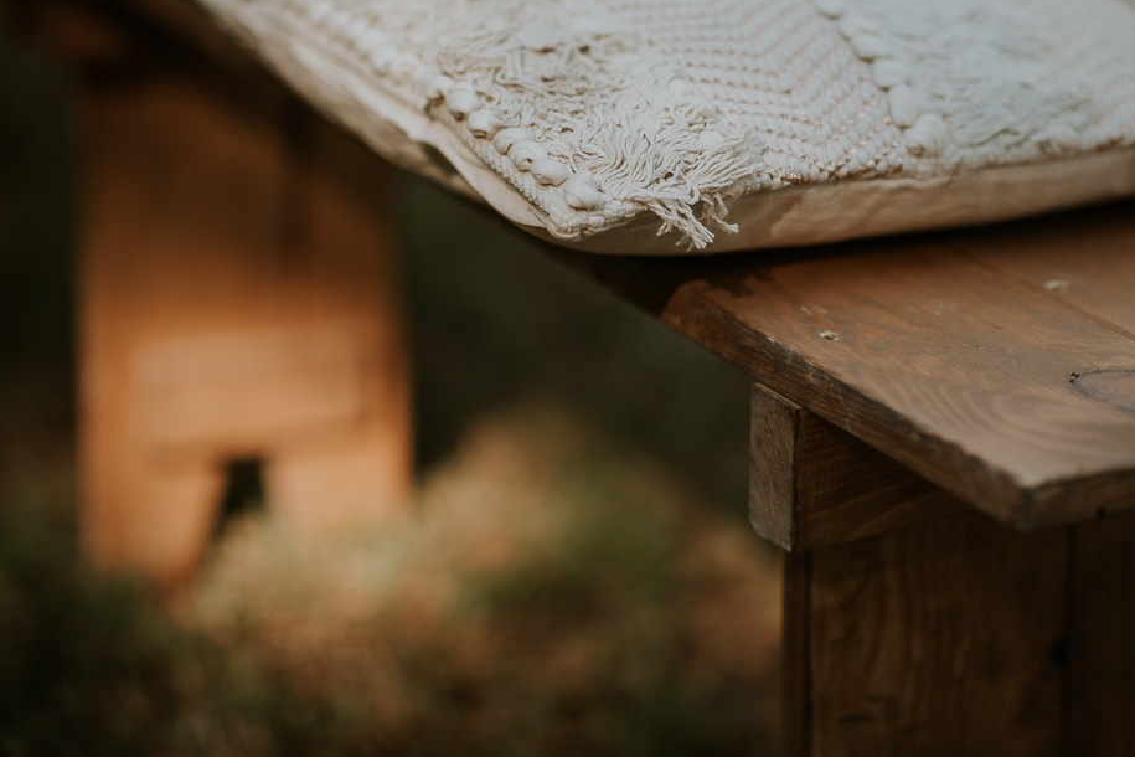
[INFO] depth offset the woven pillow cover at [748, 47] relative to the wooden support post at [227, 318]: -0.7m
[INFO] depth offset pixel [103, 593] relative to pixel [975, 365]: 0.7m
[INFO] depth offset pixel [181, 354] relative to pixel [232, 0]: 0.6m
